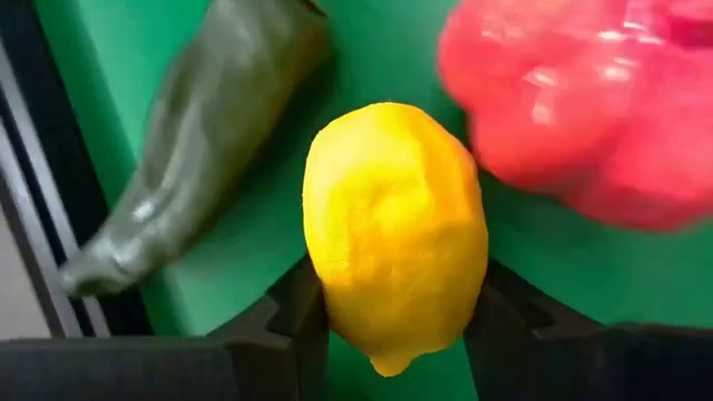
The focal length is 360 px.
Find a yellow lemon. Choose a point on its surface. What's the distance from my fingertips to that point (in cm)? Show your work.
Where the fingertips would meet: at (392, 266), depth ≈ 11.0 cm
Yellow lemon: at (394, 232), depth ≈ 7.6 cm
Ahead = object depth - fingertip depth = 7.6 - 11.0 = -3.4 cm
Right of the fingertips ≈ -0.3 cm
Down from the fingertips ≈ -1.3 cm
Total distance = sqrt(ahead^2 + right^2 + down^2) = sqrt((-3.4)^2 + (-0.3)^2 + (-1.3)^2) = 3.7 cm
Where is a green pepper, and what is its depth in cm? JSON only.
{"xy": [201, 145], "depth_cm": 9.6}
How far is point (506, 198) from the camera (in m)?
0.112
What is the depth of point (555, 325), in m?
0.062
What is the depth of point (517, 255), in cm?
11.4
